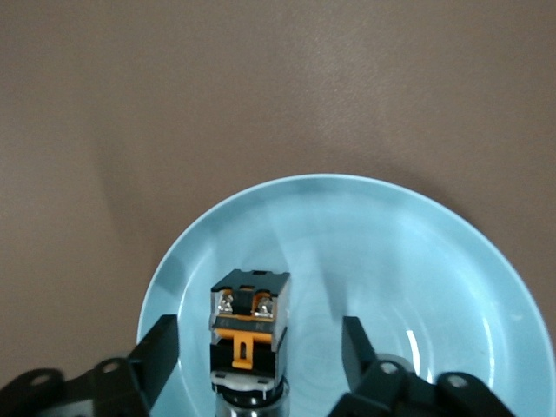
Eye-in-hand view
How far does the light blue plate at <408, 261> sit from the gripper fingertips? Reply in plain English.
roughly 3.2in
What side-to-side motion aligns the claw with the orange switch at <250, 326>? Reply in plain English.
Maybe 0.1in left.
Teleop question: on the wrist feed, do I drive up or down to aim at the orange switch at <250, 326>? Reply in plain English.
Up, in its own frame.
